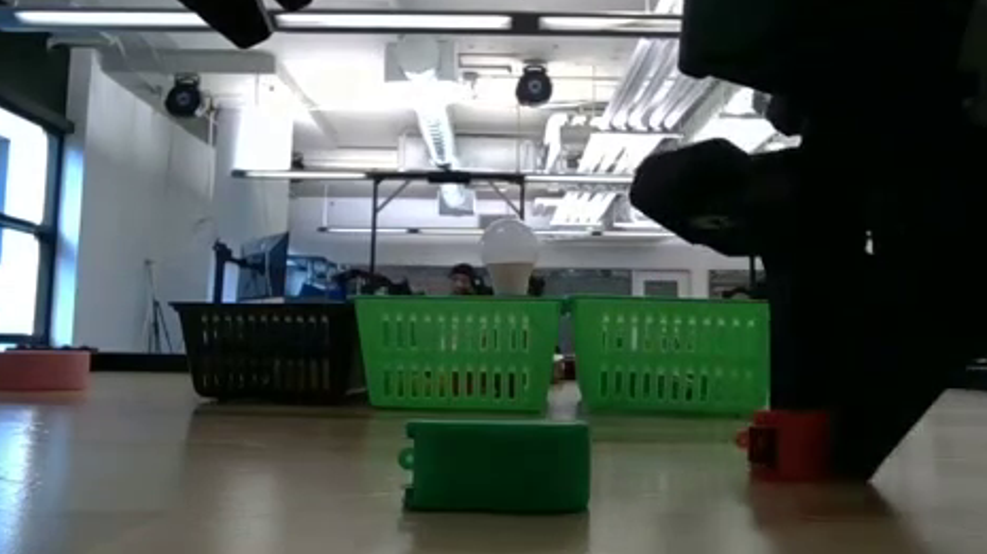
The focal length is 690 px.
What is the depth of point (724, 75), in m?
0.20
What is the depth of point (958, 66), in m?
0.17
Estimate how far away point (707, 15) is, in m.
0.18
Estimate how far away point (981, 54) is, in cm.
17.3
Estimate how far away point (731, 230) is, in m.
0.29
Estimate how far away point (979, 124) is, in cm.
17.8
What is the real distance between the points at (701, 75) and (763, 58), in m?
0.02
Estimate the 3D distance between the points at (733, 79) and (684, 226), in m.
0.08
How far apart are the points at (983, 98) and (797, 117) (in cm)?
4.7
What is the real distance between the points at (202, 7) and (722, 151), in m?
0.17
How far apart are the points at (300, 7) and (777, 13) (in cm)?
17.2
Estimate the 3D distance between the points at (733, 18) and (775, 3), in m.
0.01
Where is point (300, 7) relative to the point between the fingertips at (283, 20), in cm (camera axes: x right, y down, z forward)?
-0.1, -1.4, 2.5
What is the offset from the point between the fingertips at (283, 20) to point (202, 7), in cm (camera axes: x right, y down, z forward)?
-1.2, 1.0, -3.6
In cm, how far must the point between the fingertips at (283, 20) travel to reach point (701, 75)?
13.7
